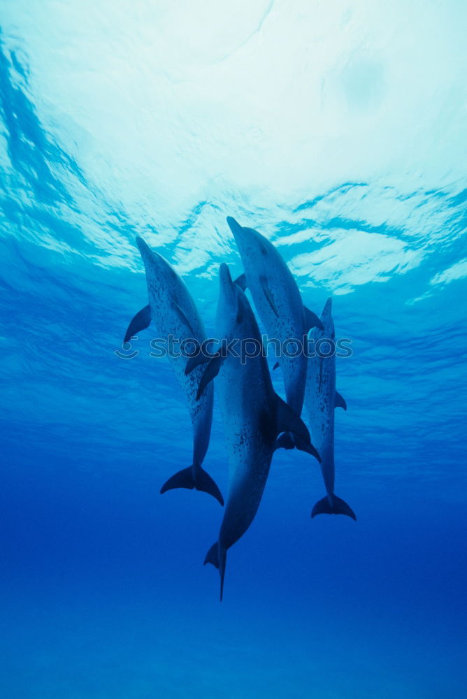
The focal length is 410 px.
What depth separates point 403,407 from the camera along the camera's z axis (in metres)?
25.2

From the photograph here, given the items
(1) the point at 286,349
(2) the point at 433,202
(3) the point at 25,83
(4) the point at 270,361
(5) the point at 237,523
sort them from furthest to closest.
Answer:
1. (4) the point at 270,361
2. (2) the point at 433,202
3. (3) the point at 25,83
4. (1) the point at 286,349
5. (5) the point at 237,523

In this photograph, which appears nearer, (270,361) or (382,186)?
(382,186)

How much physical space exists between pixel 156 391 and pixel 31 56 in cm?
1988

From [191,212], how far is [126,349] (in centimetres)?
1050

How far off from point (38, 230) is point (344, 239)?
9.70 m

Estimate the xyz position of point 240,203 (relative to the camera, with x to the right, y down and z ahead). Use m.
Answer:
(0.18, -3.96, 11.23)

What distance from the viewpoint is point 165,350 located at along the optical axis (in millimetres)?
4496

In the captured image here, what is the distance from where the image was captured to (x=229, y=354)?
342 cm

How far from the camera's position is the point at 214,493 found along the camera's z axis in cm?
417

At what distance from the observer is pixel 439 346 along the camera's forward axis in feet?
59.2

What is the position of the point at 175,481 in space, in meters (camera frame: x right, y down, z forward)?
(-0.58, 1.32, 4.14)

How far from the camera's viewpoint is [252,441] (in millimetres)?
3316

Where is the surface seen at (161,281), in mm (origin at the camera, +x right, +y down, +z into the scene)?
(-726, -690, 4184)

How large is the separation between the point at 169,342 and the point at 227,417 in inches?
47.1

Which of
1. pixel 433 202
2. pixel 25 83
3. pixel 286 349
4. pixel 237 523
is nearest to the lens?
pixel 237 523

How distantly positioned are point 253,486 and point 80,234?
12238 mm

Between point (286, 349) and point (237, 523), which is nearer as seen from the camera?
point (237, 523)

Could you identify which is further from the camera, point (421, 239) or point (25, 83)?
point (421, 239)

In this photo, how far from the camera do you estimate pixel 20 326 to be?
794 inches

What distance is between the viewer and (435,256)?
12.7 m

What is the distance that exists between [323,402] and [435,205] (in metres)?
8.70

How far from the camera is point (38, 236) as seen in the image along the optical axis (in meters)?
13.8
